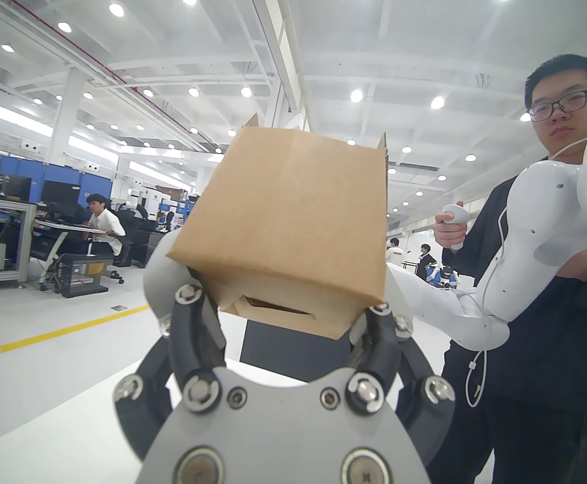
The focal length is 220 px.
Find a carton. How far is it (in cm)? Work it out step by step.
Position in the image: (286, 229)
Endpoints: (191, 212), (385, 240)
Size in the image = √((385 - 191)² + (240 - 212)²) = 196 px
Real size ≈ 8.4 cm
Distance = focal length · real size / size in the image = 220 · 8.4 / 196 = 9.4 cm
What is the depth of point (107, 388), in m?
0.46
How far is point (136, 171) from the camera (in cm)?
575.9
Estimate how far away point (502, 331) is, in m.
0.34
